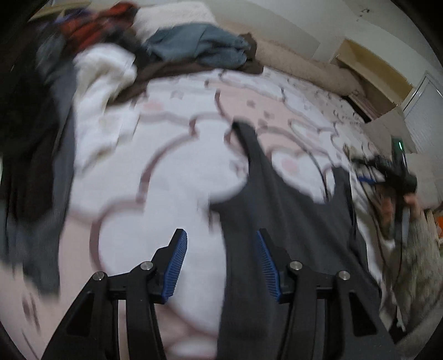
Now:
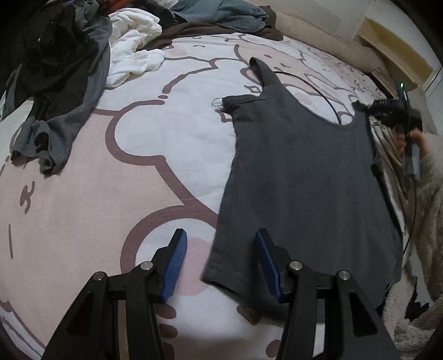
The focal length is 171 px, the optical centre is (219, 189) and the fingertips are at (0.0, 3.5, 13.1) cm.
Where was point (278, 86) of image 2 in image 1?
[265, 163]
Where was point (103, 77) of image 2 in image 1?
[70, 161]
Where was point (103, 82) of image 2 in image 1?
[71, 169]
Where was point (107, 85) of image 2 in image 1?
[76, 172]
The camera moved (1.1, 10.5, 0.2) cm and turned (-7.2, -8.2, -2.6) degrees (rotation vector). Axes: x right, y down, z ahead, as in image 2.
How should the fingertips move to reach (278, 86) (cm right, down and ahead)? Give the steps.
Same point in image 1: (265, 163)
Lens distortion: too large to triangulate
Depth ≈ 23.0 cm
Right of the camera ≈ 9.6 cm
Down from the camera ≈ -16.9 cm
Offset = (right, down, depth) − fingertips = (9.6, -16.9, 23.0) − (0.0, 3.5, 13.1) = (9.6, -20.4, 9.9) cm
Between the fingers? no
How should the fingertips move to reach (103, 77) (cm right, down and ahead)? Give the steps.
Same point in image 1: (70, 161)
Lens distortion: too large to triangulate
Depth ≈ 16.6 cm
Right of the camera ≈ -17.3 cm
Down from the camera ≈ -16.8 cm
Offset = (right, down, depth) − fingertips = (-17.3, -16.8, 16.6) − (0.0, 3.5, 13.1) = (-17.3, -20.3, 3.5) cm
Between the fingers? no
